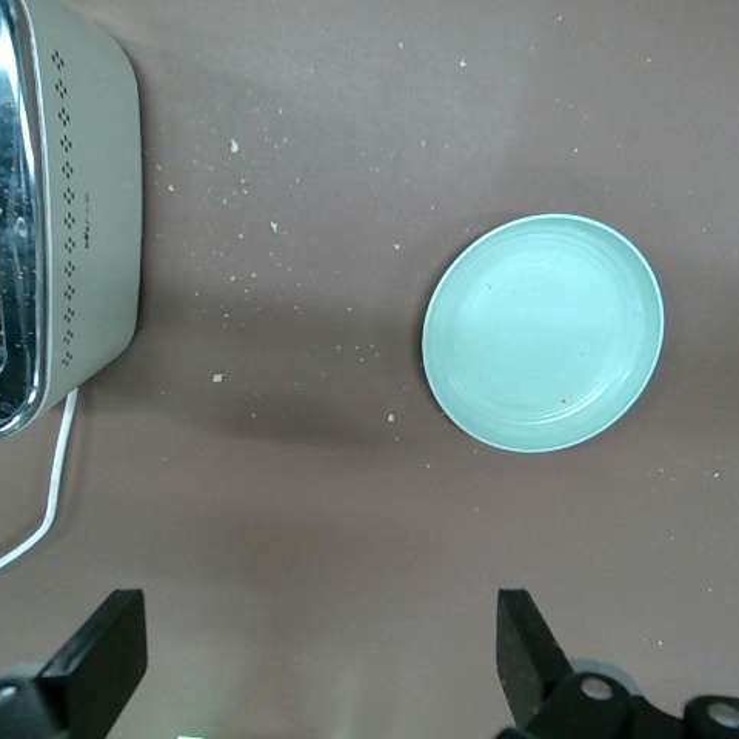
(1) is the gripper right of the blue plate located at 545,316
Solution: no
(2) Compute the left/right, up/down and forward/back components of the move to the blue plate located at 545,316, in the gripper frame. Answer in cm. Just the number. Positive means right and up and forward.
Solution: 16.3, 8.2, 34.0
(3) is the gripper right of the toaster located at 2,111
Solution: yes
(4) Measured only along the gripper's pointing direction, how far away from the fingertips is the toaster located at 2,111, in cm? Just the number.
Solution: 12.2
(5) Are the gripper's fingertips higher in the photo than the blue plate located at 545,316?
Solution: no
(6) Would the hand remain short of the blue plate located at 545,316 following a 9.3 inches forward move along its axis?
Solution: yes
